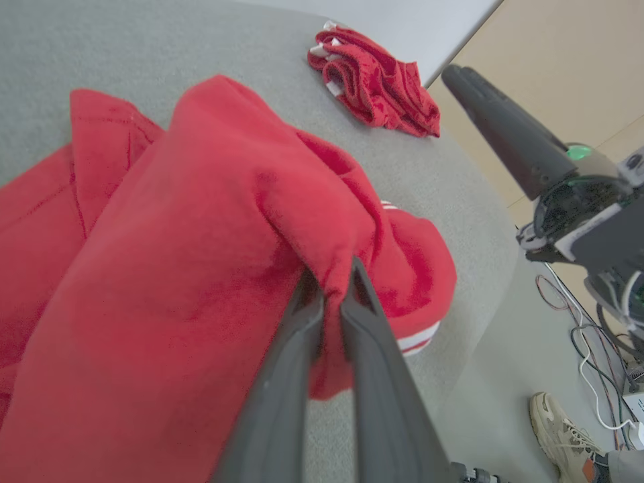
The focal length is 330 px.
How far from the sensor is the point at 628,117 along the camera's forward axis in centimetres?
92.1

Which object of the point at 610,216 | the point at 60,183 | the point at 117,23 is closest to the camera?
the point at 610,216

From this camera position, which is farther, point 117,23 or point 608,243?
point 117,23

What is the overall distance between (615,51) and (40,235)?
1.325 metres

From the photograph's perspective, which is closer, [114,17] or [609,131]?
[114,17]

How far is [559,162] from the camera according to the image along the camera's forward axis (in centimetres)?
14.9

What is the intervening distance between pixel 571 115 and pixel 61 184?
1302 mm

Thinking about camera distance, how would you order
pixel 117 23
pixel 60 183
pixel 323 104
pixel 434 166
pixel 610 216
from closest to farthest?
pixel 610 216 < pixel 60 183 < pixel 117 23 < pixel 323 104 < pixel 434 166

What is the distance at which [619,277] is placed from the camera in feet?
0.513

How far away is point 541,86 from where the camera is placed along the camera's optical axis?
981 mm

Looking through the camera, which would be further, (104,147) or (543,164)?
(104,147)

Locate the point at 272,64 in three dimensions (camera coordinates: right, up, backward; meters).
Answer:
(-0.058, 0.208, -0.377)

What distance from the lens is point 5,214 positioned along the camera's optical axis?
153mm

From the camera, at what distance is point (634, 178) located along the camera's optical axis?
0.464 feet

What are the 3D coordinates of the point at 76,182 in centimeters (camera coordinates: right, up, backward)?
(-13.8, 3.3, -18.2)

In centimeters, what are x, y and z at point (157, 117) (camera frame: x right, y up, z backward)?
(-12.1, 9.2, -23.8)

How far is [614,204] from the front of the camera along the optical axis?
0.455 feet

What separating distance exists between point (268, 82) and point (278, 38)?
129 millimetres

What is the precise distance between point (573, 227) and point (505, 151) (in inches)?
1.87

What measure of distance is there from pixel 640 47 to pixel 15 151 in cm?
134.3

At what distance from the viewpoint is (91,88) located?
0.224 metres

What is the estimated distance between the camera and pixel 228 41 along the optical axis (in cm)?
36.2

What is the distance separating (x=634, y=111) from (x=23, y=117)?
1.346 m
